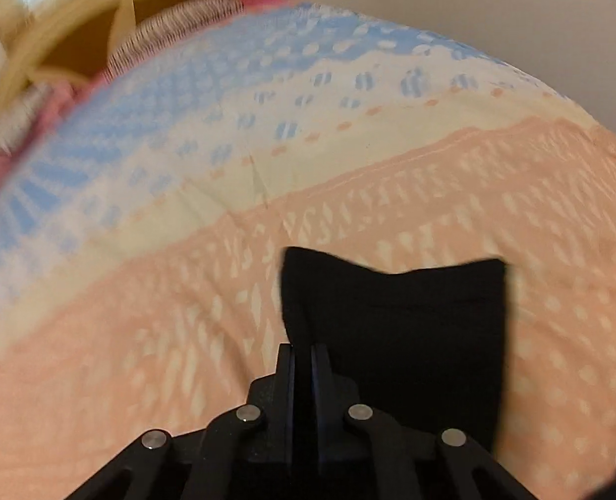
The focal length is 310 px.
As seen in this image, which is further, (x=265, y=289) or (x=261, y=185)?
(x=261, y=185)

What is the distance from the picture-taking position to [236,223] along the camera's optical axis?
244mm

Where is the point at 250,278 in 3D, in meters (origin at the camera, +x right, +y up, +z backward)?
(-0.039, -0.019, -0.204)

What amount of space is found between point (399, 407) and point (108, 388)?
19.5 cm

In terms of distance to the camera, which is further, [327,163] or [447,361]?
[327,163]

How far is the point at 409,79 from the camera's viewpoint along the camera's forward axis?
1.050 ft

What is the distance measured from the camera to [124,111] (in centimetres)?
52.0

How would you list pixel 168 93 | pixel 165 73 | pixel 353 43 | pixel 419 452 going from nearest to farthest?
pixel 419 452, pixel 353 43, pixel 168 93, pixel 165 73

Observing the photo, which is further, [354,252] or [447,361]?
[354,252]

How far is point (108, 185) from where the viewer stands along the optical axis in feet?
1.129

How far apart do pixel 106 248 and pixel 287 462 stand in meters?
0.299

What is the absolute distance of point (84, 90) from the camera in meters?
0.955

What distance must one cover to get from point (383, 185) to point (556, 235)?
14.1 centimetres

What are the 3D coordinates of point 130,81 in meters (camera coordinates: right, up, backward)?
(-0.516, 0.513, -0.690)

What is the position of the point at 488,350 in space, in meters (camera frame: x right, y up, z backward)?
(0.090, -0.048, -0.126)

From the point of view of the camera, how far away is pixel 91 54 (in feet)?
3.197

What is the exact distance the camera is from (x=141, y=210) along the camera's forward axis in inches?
11.41

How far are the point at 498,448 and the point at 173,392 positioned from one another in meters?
0.187

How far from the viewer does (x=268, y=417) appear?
0.076 meters

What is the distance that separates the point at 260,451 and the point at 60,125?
1.192 metres

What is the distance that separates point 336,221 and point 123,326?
0.183 metres

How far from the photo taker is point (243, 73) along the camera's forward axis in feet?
1.463

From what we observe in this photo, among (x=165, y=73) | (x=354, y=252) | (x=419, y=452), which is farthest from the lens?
(x=165, y=73)
